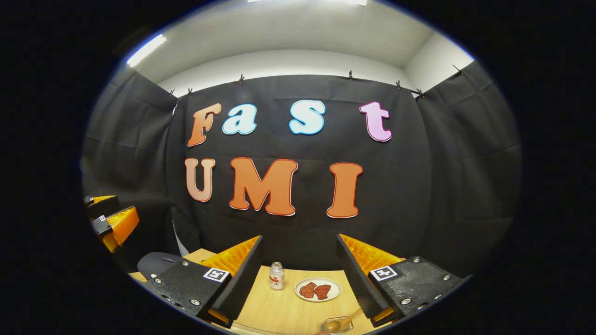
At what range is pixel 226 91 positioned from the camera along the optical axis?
812mm

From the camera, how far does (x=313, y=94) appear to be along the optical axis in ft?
2.545

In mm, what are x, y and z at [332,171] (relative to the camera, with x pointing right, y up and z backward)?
(165, -7, -717)

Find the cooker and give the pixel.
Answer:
(155, 263)

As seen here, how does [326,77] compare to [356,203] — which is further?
[326,77]

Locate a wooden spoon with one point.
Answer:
[344,322]

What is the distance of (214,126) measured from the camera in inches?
30.97

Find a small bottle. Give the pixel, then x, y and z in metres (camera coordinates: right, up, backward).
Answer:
[276,275], at (-0.085, -0.447, -0.430)

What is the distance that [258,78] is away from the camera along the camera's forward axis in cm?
81.2

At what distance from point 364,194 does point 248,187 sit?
1.938 feet

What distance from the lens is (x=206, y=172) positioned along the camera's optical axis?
0.761 metres

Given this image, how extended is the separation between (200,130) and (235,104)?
11.56 inches

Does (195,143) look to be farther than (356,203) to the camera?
Yes

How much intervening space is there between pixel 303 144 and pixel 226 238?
0.750m

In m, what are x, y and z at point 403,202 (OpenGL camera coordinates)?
(0.580, -0.201, -0.663)

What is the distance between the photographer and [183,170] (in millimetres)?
780

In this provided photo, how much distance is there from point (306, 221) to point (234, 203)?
391mm

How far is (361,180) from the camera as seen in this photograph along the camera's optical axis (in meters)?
0.702

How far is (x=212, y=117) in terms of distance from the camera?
79.3 centimetres
